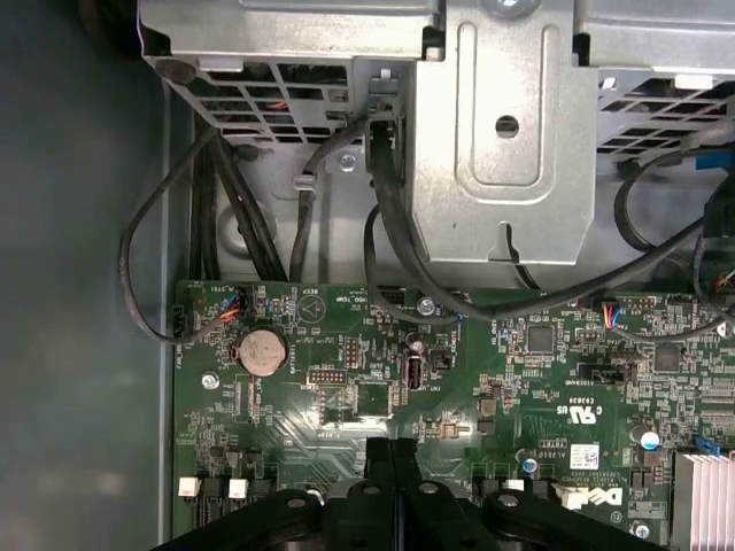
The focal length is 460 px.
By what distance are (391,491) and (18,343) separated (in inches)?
3.84

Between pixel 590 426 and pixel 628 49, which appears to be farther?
pixel 590 426

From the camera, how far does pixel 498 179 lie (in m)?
0.119

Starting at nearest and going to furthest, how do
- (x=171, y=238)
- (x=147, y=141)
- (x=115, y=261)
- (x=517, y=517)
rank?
(x=517, y=517), (x=115, y=261), (x=147, y=141), (x=171, y=238)

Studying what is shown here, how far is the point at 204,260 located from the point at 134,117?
0.069 meters

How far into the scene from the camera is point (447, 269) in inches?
8.48

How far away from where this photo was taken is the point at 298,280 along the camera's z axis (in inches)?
8.38

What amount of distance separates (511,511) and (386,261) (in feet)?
0.421

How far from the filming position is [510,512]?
4.05 inches

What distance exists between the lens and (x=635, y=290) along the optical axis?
0.215m

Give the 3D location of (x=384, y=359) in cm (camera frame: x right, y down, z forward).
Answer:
(0.9, 3.5, 20.2)

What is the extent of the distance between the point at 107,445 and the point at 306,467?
8.3cm

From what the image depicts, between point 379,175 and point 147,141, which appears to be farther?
point 147,141

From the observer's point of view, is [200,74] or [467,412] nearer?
[200,74]

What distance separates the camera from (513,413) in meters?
0.203

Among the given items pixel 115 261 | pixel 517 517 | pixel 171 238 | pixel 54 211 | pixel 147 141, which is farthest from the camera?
pixel 171 238

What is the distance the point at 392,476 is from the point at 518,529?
34 millimetres

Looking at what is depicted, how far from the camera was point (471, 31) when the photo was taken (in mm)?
117

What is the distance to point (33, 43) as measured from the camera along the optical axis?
0.113m

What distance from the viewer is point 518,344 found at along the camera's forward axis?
0.664 ft

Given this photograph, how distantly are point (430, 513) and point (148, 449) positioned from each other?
135 millimetres

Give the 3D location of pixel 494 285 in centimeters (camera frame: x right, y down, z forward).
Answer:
(6.1, 0.2, 21.5)

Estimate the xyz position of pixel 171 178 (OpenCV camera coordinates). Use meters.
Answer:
(-0.074, -0.039, 0.174)
